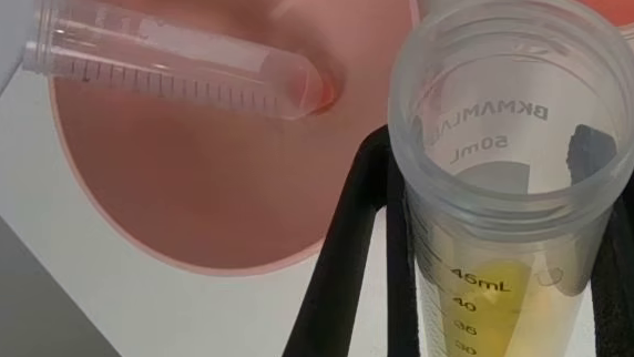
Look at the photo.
In this image, the depth of point (501, 256) is roughly 10 centimetres.
The depth at point (90, 14) is 27 centimetres.
When the tube at (497, 312) and the bowl at (220, 210) are compared by distance to the camera, the closer is the tube.
Between the tube at (497, 312) and the bowl at (220, 210), the distance is 20 centimetres.
Measured from the camera, point (135, 75) is 28 centimetres away.
The range from the camera to point (368, 189) is 11 centimetres.
Of point (531, 262) and point (210, 65), the lower depth value goes to point (531, 262).
